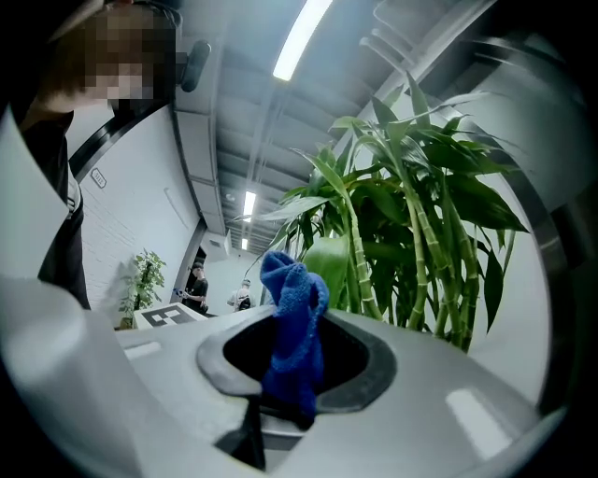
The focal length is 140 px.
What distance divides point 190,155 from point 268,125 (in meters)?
1.361

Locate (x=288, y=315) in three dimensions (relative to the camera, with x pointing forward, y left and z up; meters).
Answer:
(0.083, 0.008, -0.049)

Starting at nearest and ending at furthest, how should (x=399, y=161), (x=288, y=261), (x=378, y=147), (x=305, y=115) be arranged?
(x=288, y=261), (x=399, y=161), (x=378, y=147), (x=305, y=115)

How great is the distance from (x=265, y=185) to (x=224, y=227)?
2.282 m

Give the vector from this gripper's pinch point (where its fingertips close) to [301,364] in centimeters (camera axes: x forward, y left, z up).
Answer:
(-3.4, -0.7, -2.9)

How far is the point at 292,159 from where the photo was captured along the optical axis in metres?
2.181

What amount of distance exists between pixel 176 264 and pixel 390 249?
4.530 metres

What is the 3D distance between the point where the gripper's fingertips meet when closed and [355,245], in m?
0.140

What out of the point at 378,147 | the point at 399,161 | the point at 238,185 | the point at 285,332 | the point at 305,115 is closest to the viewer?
the point at 285,332

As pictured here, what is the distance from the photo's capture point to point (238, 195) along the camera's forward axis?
3.112 metres

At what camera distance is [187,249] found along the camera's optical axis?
349.7 cm

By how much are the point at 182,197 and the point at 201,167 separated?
127.1 cm

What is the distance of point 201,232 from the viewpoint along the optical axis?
3841mm

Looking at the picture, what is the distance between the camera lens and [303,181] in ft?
8.414

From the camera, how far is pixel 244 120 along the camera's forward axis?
1610mm

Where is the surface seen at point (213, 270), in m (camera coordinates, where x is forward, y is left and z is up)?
(4.737, 3.271, -1.217)

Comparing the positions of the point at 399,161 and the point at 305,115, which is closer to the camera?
the point at 399,161

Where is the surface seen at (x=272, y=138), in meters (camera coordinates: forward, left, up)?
(1.863, 0.431, 1.510)

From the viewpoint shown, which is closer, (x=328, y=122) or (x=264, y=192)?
(x=328, y=122)

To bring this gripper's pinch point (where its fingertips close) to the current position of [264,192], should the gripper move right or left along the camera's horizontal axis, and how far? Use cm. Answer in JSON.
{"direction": "left", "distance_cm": 77.9}

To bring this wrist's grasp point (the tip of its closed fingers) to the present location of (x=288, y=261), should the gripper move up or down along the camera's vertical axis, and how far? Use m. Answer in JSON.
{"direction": "up", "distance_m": 0.034}

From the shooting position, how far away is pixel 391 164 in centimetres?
22.1

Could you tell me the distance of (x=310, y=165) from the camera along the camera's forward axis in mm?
2263

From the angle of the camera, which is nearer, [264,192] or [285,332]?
[285,332]

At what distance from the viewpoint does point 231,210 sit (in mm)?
3682

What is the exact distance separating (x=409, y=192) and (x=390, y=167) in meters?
0.077

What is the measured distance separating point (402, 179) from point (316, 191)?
0.185 meters
